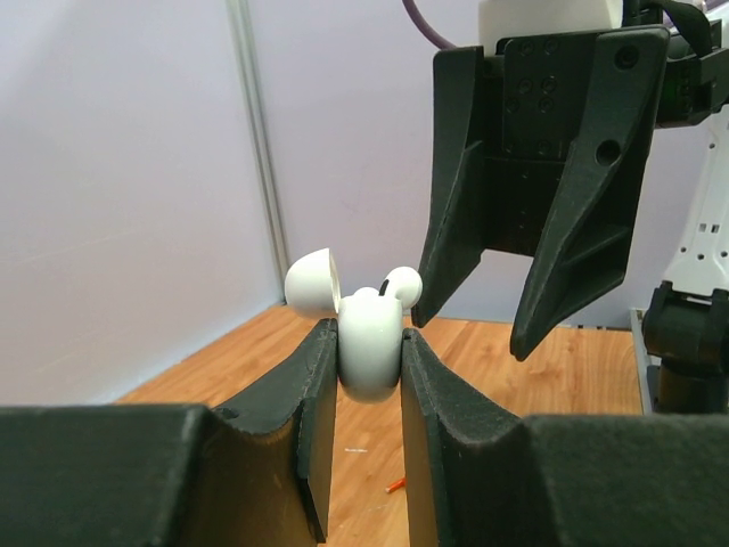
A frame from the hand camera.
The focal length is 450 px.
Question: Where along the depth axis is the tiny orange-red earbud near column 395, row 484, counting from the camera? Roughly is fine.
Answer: 45 cm

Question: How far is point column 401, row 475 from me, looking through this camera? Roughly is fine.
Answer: 46 cm

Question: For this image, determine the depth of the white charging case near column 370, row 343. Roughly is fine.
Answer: 13 cm

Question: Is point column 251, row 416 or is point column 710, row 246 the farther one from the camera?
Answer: point column 710, row 246

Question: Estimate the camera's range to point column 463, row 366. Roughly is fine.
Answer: 66 cm

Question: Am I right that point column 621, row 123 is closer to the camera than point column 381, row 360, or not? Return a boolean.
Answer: false

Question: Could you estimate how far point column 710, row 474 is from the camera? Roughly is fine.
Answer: 3 cm

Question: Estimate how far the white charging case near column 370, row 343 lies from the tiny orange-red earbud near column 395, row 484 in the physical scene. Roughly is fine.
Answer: 37 cm

